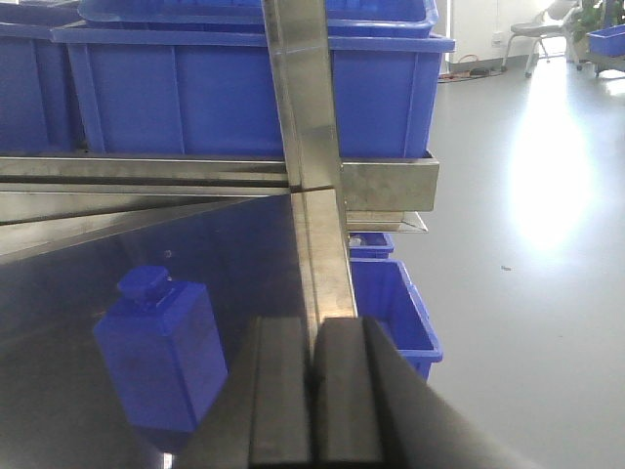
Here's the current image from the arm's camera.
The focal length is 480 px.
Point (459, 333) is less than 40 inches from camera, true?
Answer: nope
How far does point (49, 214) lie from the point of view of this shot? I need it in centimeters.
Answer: 58 centimeters
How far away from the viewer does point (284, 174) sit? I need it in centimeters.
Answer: 60 centimeters
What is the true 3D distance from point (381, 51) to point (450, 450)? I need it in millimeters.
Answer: 556 millimeters
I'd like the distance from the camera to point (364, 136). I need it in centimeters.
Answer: 62 centimeters
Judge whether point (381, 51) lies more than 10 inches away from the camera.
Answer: yep
